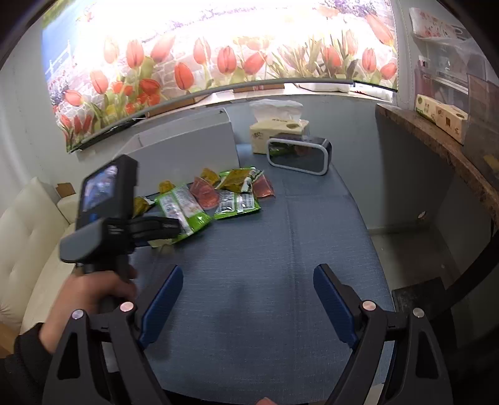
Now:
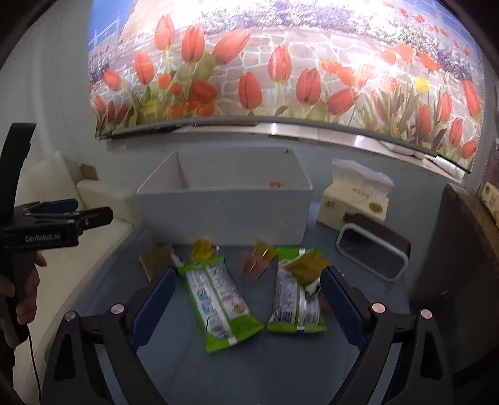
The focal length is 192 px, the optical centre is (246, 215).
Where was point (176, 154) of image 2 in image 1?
[137, 137]
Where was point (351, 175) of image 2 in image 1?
[266, 108]
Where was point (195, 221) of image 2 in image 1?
[157, 168]
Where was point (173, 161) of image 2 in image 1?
[136, 142]
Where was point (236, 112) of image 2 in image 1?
[177, 95]
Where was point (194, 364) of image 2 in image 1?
[167, 259]
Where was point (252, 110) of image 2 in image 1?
[188, 89]
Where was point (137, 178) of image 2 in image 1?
hidden
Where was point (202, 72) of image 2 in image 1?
[145, 72]
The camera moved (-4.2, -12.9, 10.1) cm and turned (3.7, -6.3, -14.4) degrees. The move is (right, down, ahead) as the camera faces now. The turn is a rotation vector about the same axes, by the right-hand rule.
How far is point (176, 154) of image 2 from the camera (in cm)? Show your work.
In image 1: (137, 137)
Lens distortion: too large to triangulate
Depth ≈ 43.6 cm
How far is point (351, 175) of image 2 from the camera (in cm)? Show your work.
In image 1: (266, 108)
Lens distortion: too large to triangulate
Depth ≈ 30.9 cm
